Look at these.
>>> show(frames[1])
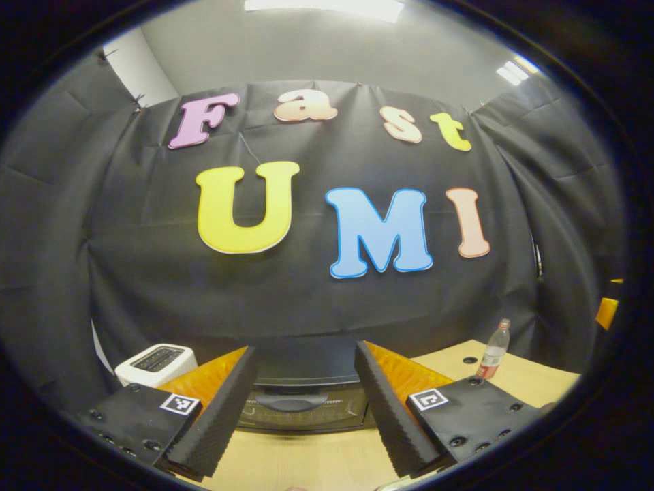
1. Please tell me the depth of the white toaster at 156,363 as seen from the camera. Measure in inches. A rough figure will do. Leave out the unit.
12
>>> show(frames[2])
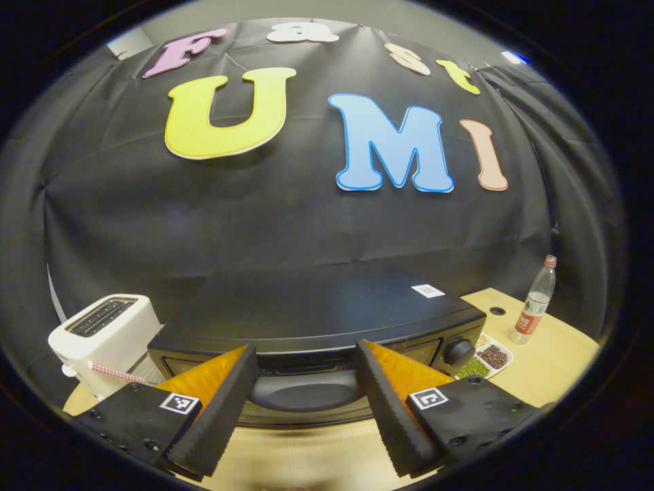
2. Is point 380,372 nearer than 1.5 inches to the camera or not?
No.
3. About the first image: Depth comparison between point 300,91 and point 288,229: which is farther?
point 300,91
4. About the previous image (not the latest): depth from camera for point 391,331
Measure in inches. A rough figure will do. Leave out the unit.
26
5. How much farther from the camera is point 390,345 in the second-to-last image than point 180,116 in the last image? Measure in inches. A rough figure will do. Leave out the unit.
11
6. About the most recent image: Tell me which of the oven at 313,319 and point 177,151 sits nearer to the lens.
oven at 313,319
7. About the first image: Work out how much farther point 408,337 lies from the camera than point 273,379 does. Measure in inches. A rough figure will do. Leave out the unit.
15
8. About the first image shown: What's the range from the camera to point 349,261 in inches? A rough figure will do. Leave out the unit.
26
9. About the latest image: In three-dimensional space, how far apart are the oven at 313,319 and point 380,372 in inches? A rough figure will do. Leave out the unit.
4
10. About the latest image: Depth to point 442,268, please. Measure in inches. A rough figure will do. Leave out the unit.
23
